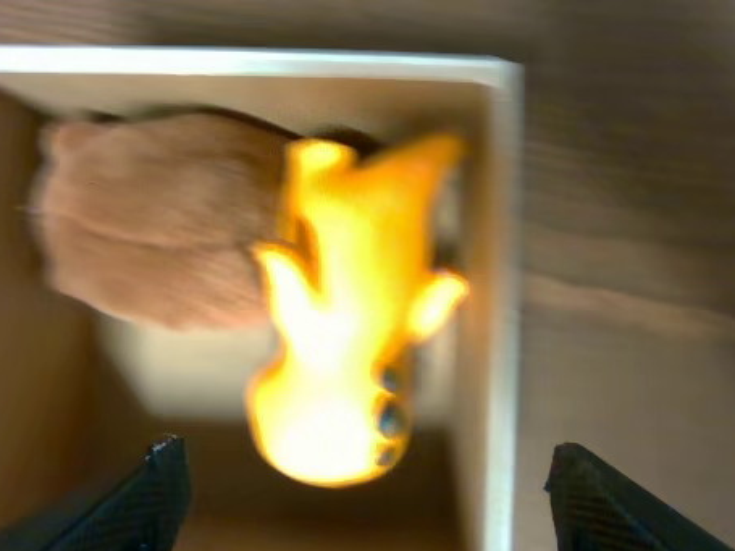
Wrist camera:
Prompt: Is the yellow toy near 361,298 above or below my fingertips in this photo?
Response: In the photo, the yellow toy near 361,298 is above the fingertips.

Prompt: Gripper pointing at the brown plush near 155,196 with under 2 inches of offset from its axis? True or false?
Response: False

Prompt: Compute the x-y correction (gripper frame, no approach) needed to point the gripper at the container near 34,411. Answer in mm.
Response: The gripper should go 153 millimetres to the left and 80 millimetres down.

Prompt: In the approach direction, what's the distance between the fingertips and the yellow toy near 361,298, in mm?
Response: About 107 millimetres, forward only.

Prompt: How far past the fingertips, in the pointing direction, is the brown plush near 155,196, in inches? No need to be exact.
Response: Still 5 inches.

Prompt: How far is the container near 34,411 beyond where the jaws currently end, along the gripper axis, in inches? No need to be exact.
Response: Around 5 inches forward.

